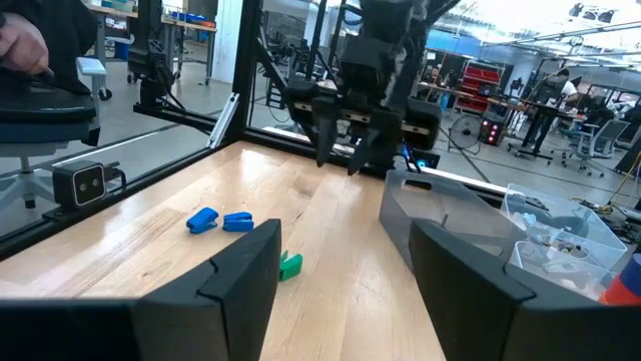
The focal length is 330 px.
The range from the camera to the point at <72, 242> is 343 mm.
Measured from the camera, the point at <508, 39> is 4253 mm away.
In this image, the depth of the point at <278, 294> is roughly 339 mm.
The point at <508, 39> and the point at <236, 310> are 5229 mm apart.
A straight line from the point at <381, 16> to the point at <72, 242> would be 411 mm long.
From the camera's viewpoint, the closer of the point at <54, 132> and the point at <381, 16> is the point at <381, 16>.
The actual distance between the point at <495, 56> and the point at <54, 132> is close to 4782 mm.
